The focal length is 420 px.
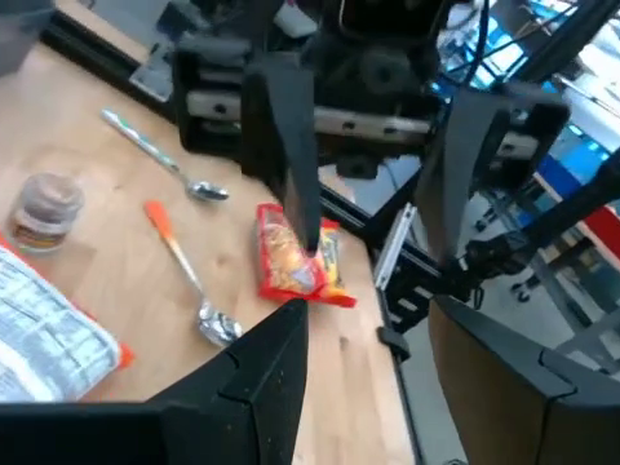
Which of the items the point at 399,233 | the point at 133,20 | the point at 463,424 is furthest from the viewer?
the point at 133,20

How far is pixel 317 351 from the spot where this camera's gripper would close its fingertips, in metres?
0.369

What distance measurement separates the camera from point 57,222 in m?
0.316

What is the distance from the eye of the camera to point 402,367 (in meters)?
0.546

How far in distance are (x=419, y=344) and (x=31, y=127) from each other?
85.26 inches

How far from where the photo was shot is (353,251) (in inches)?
27.05

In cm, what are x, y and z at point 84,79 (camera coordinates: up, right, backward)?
(19.0, -27.9, -52.9)

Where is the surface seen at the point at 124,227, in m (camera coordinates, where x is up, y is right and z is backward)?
(0.004, -0.177, -0.406)

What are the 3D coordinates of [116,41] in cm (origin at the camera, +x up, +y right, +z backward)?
(28.4, -28.7, -63.3)

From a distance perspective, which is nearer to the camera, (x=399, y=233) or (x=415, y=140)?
(x=415, y=140)

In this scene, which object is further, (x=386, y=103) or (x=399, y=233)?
(x=399, y=233)

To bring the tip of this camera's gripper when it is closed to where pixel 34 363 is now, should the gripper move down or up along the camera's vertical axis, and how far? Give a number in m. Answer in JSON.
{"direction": "down", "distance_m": 0.054}

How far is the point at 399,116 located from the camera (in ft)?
0.644

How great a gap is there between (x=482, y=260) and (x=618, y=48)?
4.754 meters

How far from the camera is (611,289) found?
336.5cm

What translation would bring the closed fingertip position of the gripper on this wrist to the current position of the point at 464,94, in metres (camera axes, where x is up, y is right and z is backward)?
(0.078, 0.050, -0.065)

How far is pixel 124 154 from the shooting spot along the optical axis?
48.2cm

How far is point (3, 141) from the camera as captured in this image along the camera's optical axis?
38.5cm

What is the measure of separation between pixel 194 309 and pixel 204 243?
94mm

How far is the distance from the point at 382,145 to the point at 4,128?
1.226 ft

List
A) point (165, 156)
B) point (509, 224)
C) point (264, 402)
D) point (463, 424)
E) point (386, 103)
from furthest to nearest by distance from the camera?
point (509, 224) > point (165, 156) > point (386, 103) > point (463, 424) > point (264, 402)

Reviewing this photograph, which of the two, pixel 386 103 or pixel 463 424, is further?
pixel 386 103

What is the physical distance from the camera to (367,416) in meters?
0.438

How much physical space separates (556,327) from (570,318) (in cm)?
23.3

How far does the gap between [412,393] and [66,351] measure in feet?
1.329

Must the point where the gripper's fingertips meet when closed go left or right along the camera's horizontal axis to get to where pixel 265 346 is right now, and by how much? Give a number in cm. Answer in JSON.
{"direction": "left", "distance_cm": 2.3}

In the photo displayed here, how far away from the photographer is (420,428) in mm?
483
